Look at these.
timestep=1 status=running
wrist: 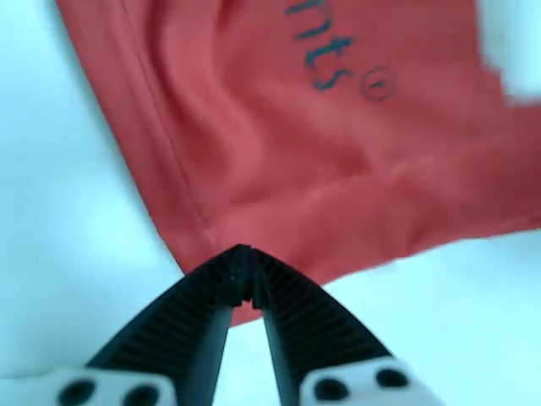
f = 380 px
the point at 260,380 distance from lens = 20 centimetres.
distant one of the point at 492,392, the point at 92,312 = The point at 492,392.
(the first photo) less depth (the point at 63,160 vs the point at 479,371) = The point at 63,160.
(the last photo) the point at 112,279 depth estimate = 17 centimetres.
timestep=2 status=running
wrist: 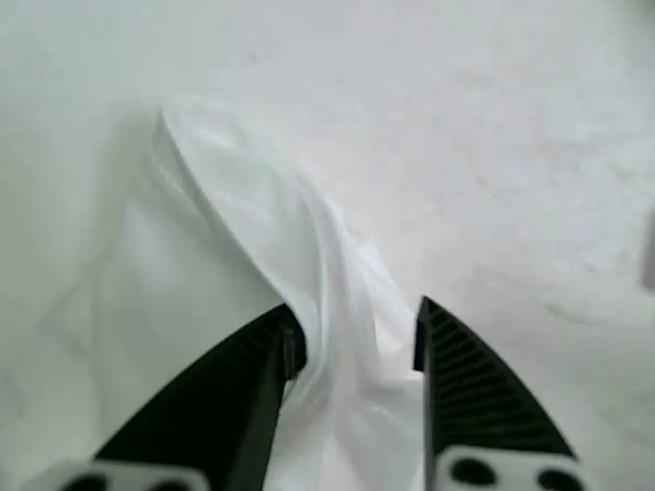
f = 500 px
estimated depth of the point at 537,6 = 17 centimetres.
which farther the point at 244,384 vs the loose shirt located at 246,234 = The loose shirt located at 246,234.
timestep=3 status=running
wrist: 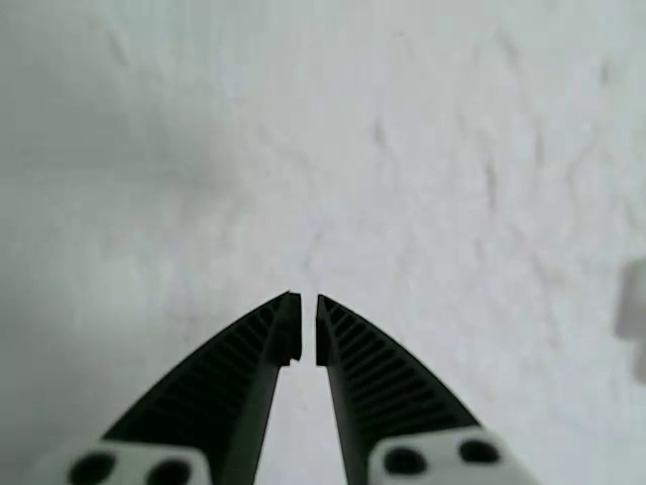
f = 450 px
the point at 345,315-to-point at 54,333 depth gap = 6 centimetres.
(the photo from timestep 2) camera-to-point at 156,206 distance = 18 centimetres.
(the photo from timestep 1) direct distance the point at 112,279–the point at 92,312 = 2 centimetres.
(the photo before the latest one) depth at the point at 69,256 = 19 centimetres.
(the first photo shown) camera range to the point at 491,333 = 19 centimetres.
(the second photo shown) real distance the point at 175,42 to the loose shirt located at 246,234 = 8 centimetres.
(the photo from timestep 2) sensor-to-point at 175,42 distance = 18 centimetres.
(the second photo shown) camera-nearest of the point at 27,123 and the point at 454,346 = The point at 454,346.
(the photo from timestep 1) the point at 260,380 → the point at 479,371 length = 12 centimetres.
